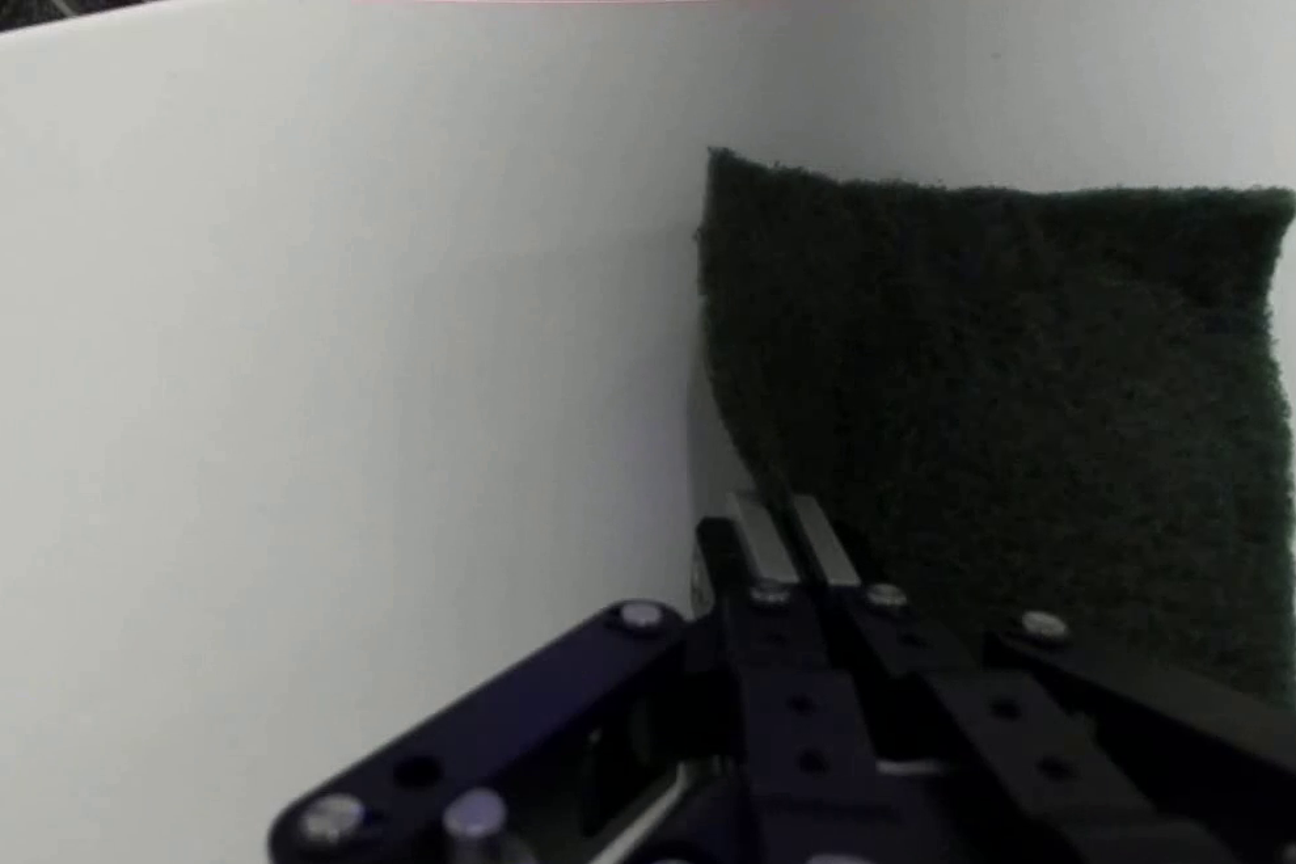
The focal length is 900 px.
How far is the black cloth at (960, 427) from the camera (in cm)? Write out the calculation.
Physical size: about 11.3 cm
Endpoints: (719, 410), (1292, 451)
Size in pixels = sqrt((1292 - 719)^2 + (451 - 410)^2) = 574 px
Depth = focal length * physical size / size in pixels = 900 * 11.3 / 574 = 17.7 cm
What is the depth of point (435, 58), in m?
0.184
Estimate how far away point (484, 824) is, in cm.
8.5
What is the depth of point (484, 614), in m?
0.180
